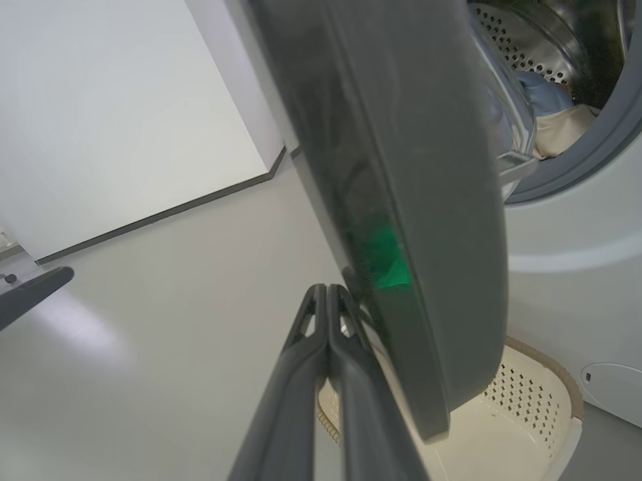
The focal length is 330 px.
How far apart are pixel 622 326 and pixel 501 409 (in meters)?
0.198

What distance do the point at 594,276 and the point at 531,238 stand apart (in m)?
0.060

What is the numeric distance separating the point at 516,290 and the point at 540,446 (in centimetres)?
18.4

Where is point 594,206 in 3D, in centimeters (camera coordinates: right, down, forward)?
(22.3, -2.7, 26.2)

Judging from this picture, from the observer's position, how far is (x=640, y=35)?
184mm

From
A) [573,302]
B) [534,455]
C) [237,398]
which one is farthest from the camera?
[237,398]

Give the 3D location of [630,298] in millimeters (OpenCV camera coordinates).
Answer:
(260, 49, 267)

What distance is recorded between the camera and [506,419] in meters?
0.414

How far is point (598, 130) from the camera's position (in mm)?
231

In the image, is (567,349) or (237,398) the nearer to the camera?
(567,349)

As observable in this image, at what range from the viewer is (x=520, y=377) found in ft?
1.210

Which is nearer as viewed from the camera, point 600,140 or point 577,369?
point 600,140

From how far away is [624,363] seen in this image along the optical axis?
0.307 meters

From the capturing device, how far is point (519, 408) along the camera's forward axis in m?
0.389

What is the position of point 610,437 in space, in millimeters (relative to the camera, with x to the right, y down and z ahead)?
(328, 224, 356)

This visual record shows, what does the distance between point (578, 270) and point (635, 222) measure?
0.064 meters

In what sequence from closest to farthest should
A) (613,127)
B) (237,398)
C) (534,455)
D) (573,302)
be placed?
(613,127)
(573,302)
(534,455)
(237,398)

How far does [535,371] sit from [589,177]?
0.210 m

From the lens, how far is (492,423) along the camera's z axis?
423mm

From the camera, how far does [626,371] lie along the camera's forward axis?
30.9 cm

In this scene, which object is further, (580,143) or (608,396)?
(608,396)

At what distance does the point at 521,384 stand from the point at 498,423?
85mm

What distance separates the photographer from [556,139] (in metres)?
0.320
